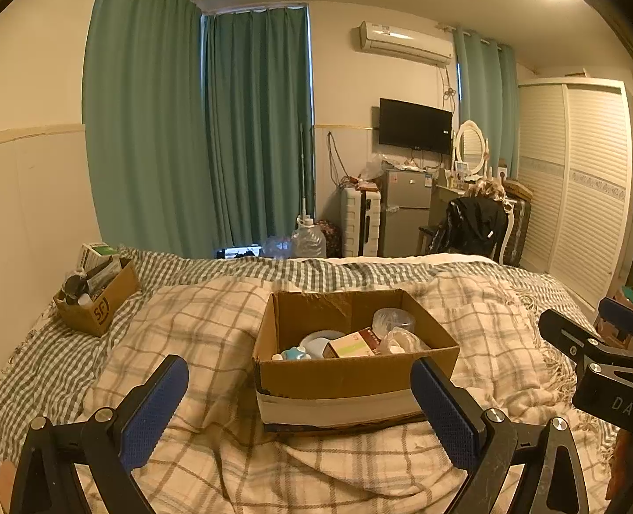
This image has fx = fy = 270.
Where in the image can you see an open cardboard box?
Answer:
x=352, y=378
Find a small fridge and give the pixel.
Answer:
x=406, y=208
Where in the image can you see the smaller cardboard box?
Answer:
x=102, y=300
